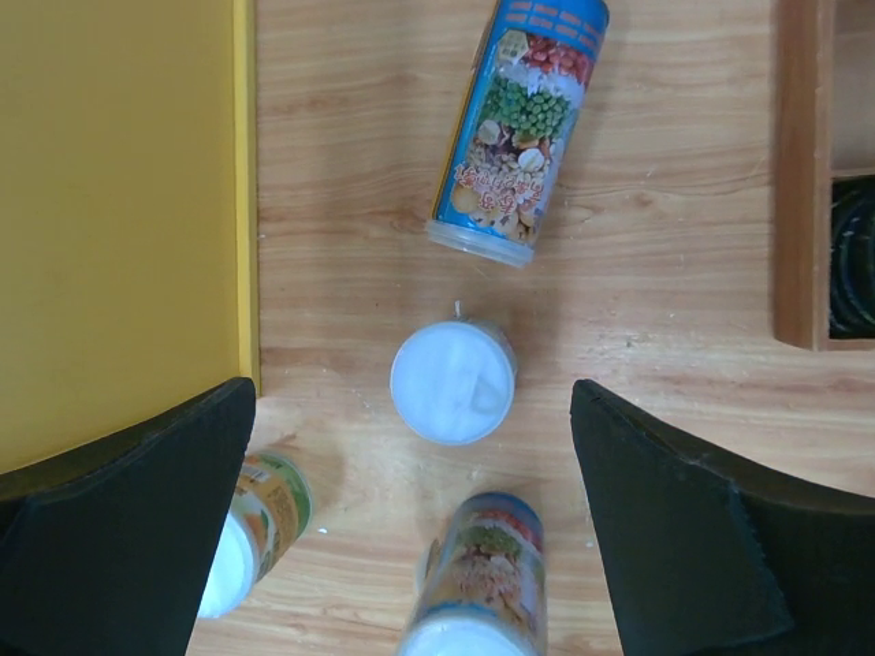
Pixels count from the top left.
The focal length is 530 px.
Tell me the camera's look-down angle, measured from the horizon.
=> 78°
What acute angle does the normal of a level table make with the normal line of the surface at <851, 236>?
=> 35°
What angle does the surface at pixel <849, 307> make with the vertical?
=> 64°
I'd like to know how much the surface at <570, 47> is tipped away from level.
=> 28°
